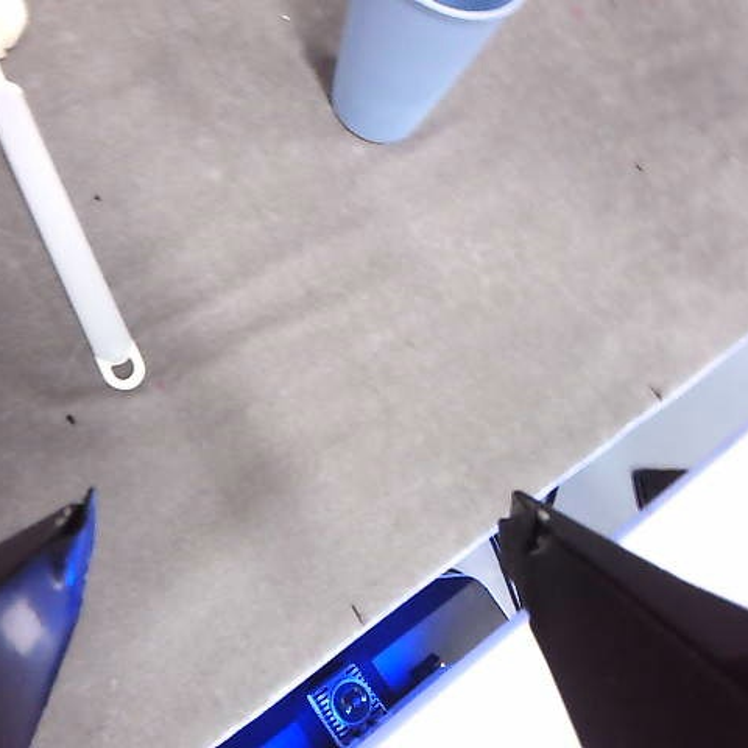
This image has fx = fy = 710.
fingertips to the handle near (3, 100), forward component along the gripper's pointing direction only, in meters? roughly 0.261 m
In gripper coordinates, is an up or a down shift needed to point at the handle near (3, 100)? up
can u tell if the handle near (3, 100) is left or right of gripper left
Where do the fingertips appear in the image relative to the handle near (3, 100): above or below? below
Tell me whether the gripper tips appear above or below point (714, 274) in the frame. below
